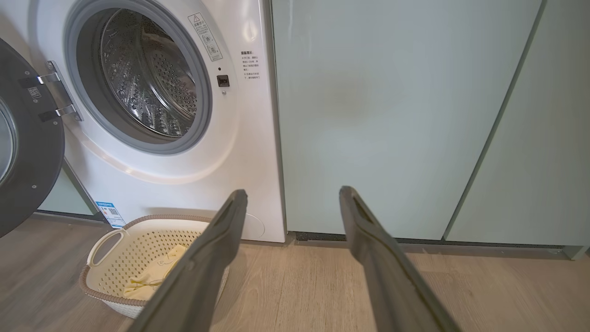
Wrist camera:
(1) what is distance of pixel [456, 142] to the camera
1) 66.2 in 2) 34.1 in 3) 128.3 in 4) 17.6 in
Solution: 4
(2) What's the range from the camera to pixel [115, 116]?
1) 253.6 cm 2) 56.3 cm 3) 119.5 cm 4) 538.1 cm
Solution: 2
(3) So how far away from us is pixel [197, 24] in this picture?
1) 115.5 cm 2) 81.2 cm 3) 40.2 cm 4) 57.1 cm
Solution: 3
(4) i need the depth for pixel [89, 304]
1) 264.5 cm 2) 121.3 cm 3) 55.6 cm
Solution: 3
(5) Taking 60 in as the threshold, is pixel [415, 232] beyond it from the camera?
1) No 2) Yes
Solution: 1
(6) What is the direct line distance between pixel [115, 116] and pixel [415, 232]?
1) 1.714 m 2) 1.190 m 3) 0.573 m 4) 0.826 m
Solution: 4
